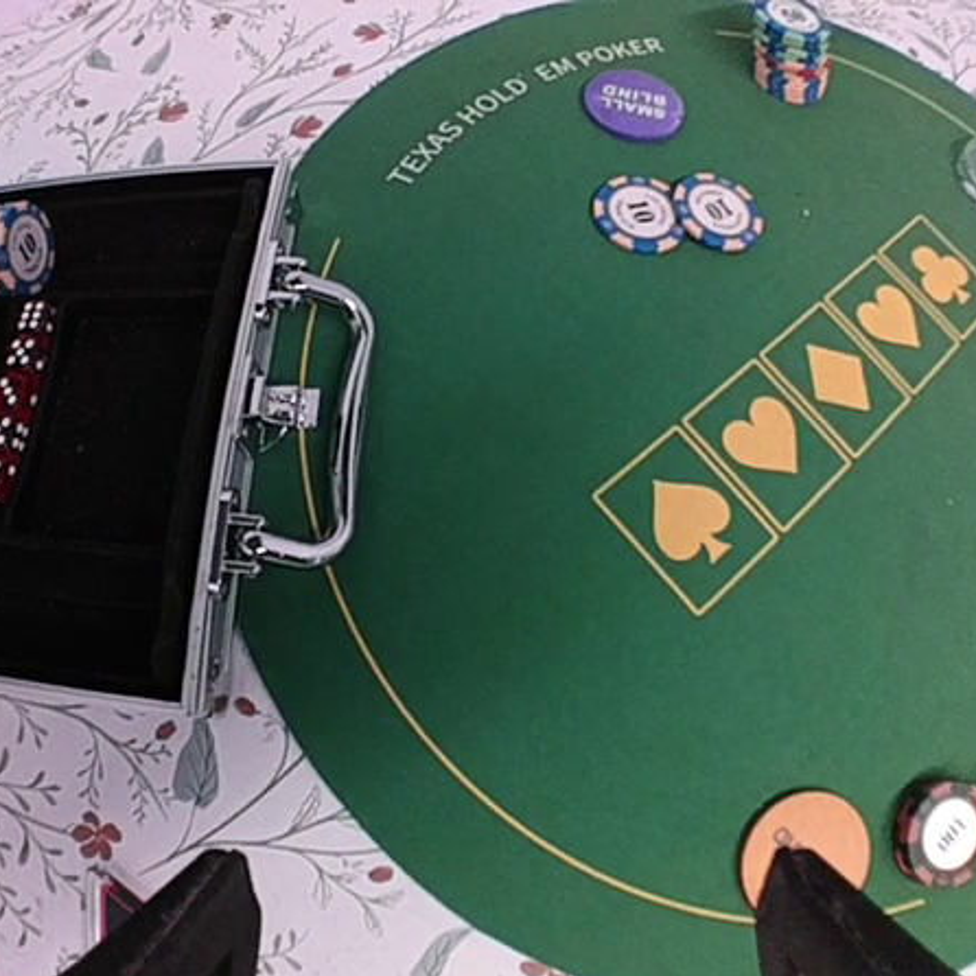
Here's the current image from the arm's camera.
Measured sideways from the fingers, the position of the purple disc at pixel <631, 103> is 5.6 cm to the right.
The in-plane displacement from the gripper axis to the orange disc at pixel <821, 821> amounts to 10.7 cm to the right and 10.4 cm down.
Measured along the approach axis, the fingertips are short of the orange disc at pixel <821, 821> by 9.7 cm.
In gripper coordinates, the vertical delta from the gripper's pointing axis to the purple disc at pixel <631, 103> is 12.7 cm up.
